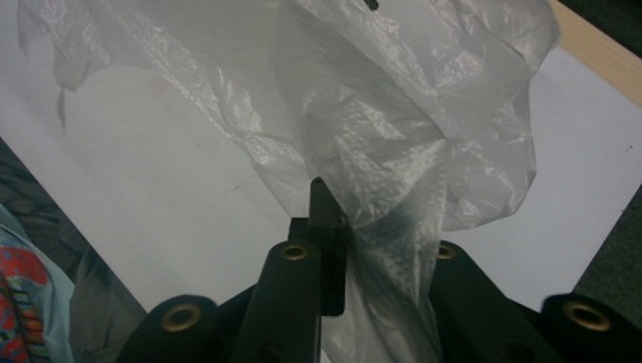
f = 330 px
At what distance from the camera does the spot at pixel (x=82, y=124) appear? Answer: 31 centimetres.
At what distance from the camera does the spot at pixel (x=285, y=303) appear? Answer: 6 centimetres.
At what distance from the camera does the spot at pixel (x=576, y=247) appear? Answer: 30 centimetres.
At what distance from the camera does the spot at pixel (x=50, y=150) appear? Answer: 30 centimetres.
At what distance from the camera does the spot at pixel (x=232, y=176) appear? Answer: 30 centimetres.
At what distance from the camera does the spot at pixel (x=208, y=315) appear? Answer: 6 centimetres.
